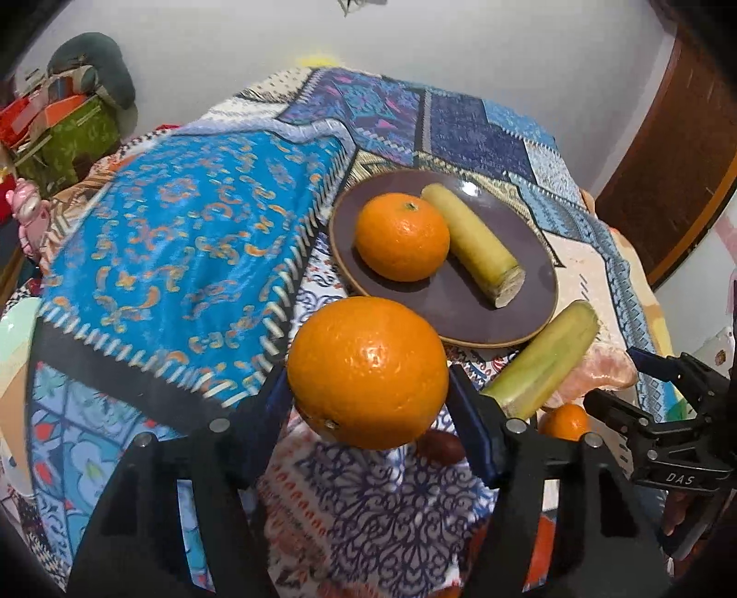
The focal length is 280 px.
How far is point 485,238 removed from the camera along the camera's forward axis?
192 mm

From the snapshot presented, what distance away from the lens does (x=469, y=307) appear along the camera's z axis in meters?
0.191

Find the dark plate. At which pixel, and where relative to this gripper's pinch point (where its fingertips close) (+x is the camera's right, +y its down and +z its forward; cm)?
(461,318), offset (6.1, -2.0, 5.1)

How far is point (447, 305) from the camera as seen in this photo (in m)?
0.189

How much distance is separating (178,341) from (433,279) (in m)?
0.176

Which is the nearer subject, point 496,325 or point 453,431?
point 453,431

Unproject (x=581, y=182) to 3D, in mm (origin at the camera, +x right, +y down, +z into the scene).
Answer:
(1611, -866, 1581)

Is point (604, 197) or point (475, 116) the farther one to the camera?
point (604, 197)

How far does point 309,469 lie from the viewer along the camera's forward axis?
10.4 cm

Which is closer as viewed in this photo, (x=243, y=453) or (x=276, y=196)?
(x=243, y=453)

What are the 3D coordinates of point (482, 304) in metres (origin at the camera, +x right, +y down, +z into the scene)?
(0.081, 0.006, 0.194)

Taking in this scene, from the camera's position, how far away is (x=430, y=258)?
0.570 ft

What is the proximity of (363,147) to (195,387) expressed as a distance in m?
0.302

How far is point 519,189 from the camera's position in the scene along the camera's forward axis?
1.165 feet

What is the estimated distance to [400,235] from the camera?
0.165 meters

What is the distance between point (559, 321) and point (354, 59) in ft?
4.127

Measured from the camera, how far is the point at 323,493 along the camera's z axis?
103 mm

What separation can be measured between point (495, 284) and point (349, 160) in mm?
195

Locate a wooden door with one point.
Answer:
[668,184]
